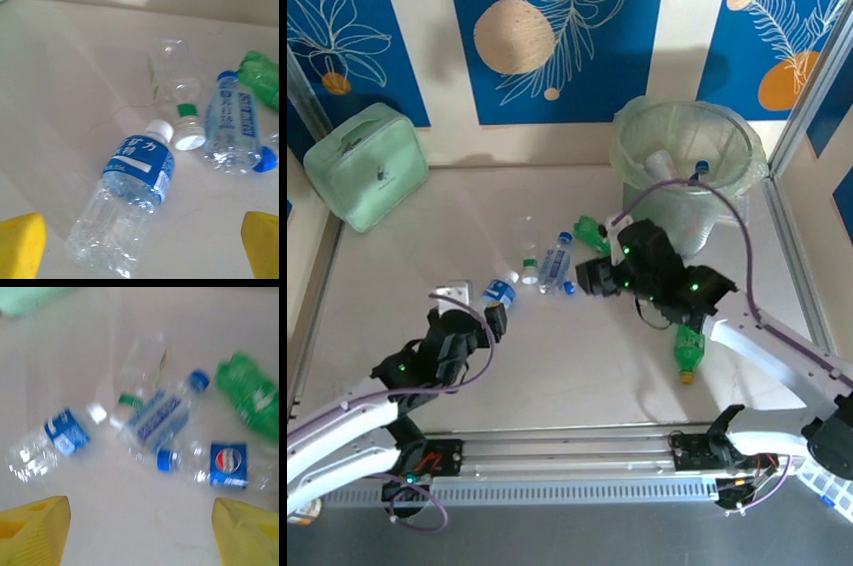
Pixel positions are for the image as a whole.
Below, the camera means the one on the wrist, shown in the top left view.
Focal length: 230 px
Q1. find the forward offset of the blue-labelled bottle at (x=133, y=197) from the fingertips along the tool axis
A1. That'd be 8.5 cm.

